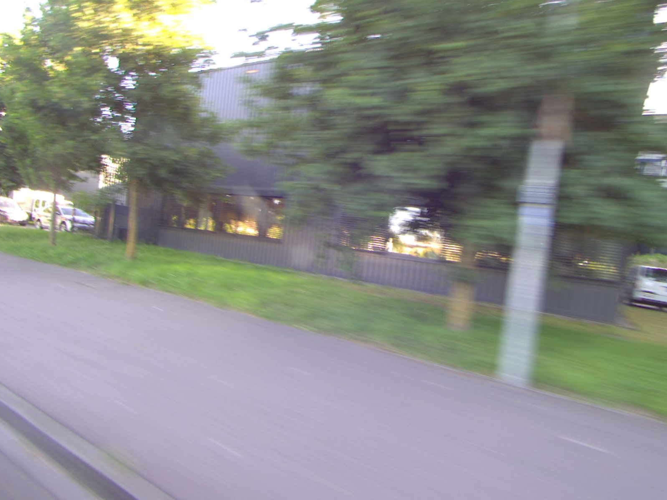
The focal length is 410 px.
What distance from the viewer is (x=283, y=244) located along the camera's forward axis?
15696 mm

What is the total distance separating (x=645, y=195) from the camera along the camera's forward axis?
555 centimetres

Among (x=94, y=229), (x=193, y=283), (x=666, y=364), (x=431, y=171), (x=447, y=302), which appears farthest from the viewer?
(x=94, y=229)

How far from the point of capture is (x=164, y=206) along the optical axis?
19738mm

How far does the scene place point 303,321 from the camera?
711 centimetres

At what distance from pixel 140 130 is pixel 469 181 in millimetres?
9239

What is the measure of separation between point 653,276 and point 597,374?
18167mm

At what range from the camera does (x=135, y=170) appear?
1023 centimetres

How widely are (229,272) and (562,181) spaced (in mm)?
9125

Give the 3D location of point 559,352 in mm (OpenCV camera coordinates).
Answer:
(3437, 1504, 6094)

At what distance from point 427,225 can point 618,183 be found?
439 centimetres

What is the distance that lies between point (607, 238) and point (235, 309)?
277 inches

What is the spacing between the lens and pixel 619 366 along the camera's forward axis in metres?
5.46

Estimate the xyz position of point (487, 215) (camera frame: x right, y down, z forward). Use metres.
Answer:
(1.98, -0.43, 5.22)

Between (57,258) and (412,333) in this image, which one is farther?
(57,258)

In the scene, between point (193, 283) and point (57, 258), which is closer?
point (193, 283)

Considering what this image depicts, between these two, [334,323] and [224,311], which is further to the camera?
[224,311]

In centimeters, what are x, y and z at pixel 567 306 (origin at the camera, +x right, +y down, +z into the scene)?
(610, 143, 1047)

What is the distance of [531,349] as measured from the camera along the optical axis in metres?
6.08

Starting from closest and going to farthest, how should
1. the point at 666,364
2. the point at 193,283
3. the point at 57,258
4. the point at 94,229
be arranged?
the point at 666,364 < the point at 193,283 < the point at 57,258 < the point at 94,229

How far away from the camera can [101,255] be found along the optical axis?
14.2 m

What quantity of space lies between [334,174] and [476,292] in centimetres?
759

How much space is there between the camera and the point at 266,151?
7.26 m
